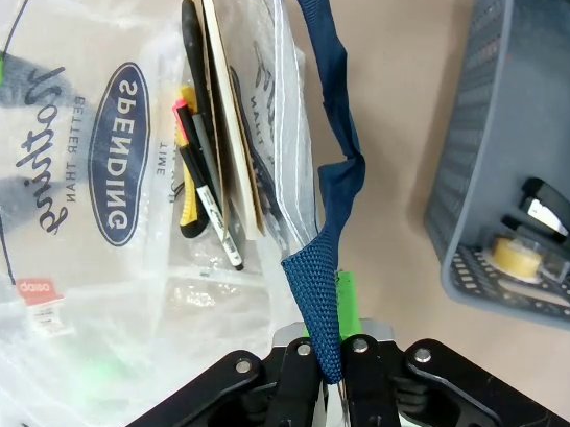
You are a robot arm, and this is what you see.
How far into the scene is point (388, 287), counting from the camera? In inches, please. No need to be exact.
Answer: 14 inches.
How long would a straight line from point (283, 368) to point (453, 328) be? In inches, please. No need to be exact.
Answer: 12 inches.
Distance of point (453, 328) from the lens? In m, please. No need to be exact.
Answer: 0.35 metres.
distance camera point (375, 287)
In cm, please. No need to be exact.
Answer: 36 centimetres.
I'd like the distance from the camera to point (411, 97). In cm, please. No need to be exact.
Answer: 33 centimetres.
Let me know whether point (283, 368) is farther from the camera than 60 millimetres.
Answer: Yes.
